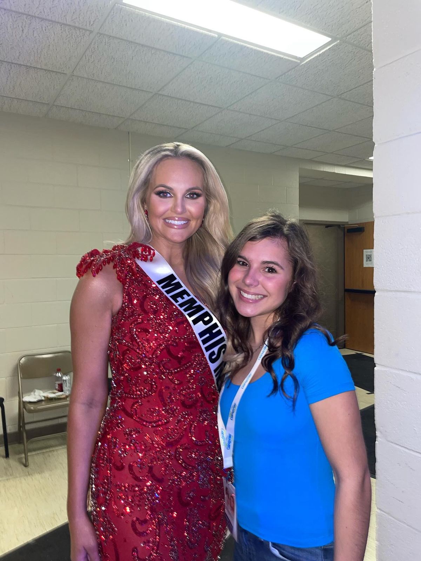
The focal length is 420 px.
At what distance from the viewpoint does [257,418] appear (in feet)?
3.01

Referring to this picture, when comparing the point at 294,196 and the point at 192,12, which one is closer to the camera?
the point at 192,12

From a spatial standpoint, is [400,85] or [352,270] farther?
[352,270]

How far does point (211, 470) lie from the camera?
1119 millimetres

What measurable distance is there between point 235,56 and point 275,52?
25 centimetres

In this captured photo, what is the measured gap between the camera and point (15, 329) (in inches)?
137

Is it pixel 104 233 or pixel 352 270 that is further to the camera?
pixel 352 270

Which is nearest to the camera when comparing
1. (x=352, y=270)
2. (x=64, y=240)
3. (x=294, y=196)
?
(x=64, y=240)

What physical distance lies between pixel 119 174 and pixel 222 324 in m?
3.03

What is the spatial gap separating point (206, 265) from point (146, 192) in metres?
0.31

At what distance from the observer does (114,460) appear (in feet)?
3.47

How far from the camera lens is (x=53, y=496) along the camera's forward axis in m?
2.69

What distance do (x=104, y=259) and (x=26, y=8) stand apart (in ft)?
5.26

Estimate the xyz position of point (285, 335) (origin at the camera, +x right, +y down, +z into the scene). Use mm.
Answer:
(168, 123, 934)

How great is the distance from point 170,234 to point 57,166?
278 cm

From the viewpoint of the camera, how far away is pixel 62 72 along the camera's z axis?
2682 millimetres

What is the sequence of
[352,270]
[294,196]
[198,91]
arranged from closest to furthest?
1. [198,91]
2. [294,196]
3. [352,270]

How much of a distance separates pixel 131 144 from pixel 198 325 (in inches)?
126

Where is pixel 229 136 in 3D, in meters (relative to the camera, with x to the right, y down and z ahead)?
(0.19, -1.42, 4.12)

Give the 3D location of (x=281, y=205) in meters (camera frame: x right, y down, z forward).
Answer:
(0.85, -0.89, 4.94)

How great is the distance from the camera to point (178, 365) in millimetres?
1128

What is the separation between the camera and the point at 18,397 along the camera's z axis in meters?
3.48

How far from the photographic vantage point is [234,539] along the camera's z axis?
3.37 feet
